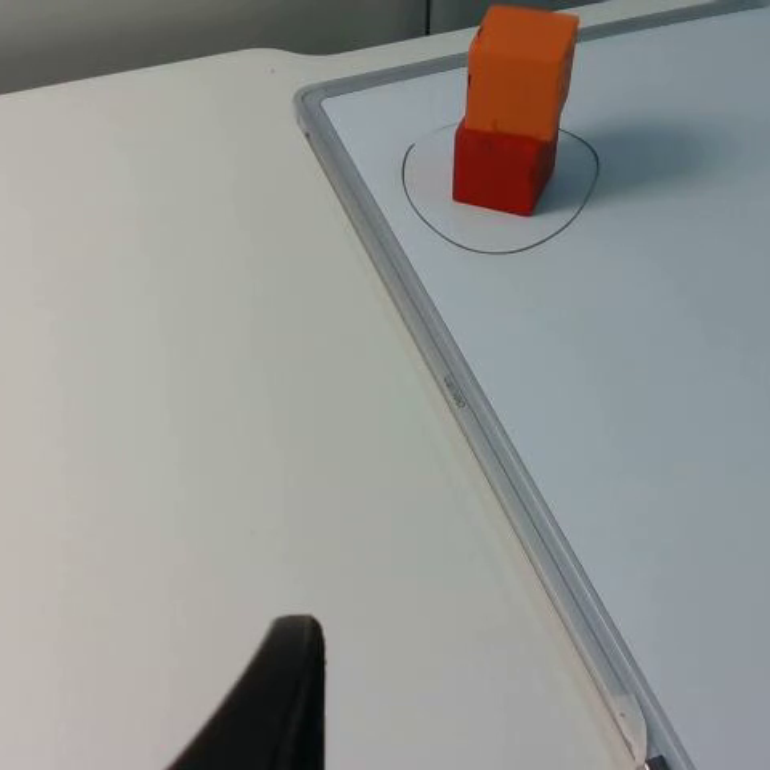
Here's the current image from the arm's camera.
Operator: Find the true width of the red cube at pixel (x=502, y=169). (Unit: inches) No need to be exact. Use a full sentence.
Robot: The red cube at pixel (x=502, y=169) is approximately 2 in in width.
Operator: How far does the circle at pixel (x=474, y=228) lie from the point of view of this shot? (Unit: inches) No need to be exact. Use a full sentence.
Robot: The distance between the lens and the circle at pixel (x=474, y=228) is 23 in.
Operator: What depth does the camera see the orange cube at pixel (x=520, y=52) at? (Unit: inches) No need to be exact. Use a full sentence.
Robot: Measured from the camera, the orange cube at pixel (x=520, y=52) is 21 in away.
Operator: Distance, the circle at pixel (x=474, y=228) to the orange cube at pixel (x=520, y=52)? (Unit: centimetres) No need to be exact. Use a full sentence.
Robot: Measured in 3D, the distance from the circle at pixel (x=474, y=228) to the orange cube at pixel (x=520, y=52) is 11 cm.
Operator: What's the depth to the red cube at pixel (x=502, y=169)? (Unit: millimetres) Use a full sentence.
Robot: From the lens, the red cube at pixel (x=502, y=169) is about 574 mm away.
